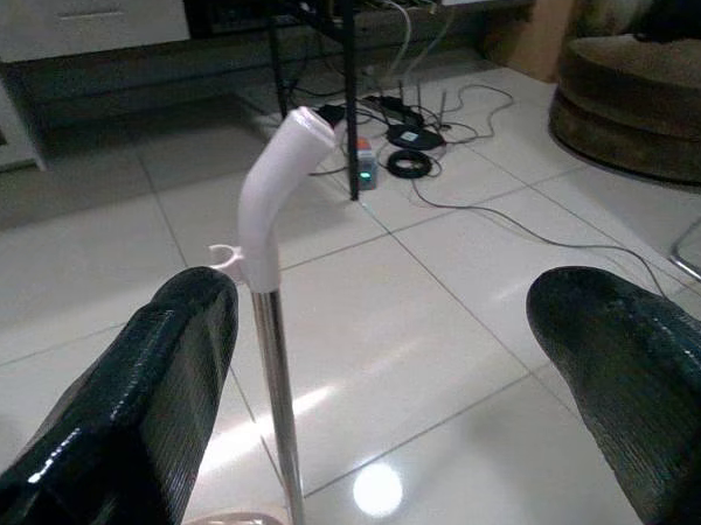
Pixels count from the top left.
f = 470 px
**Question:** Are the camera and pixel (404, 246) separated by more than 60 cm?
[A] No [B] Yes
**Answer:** B

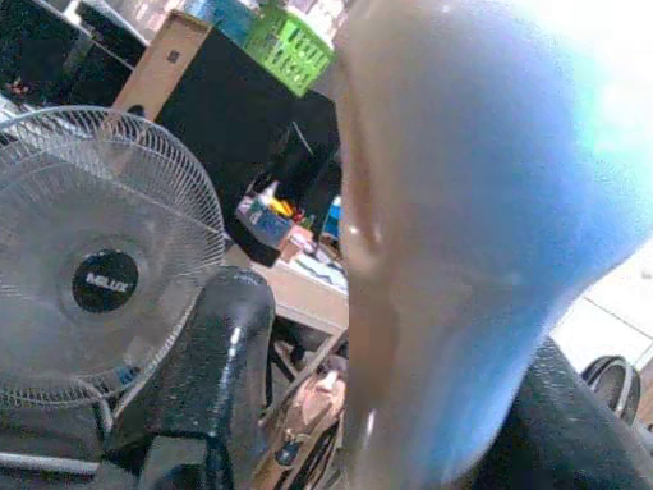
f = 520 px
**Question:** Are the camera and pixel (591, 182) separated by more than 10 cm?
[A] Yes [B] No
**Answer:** B

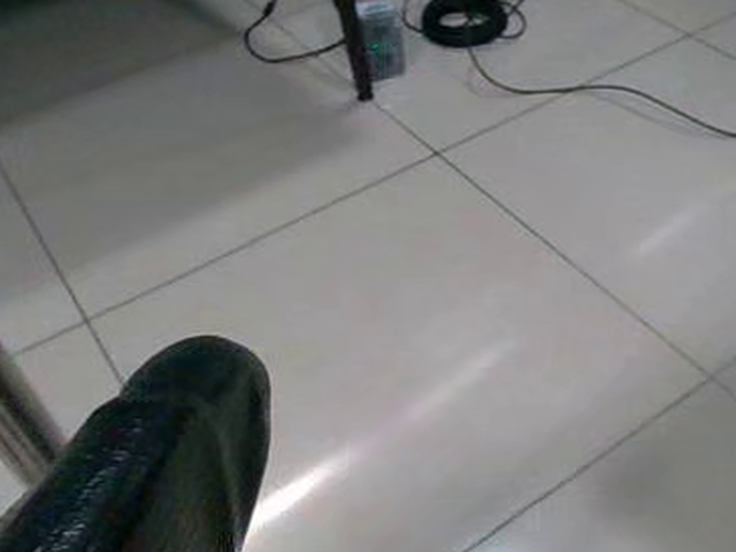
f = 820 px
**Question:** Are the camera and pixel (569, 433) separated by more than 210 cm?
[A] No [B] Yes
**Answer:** A

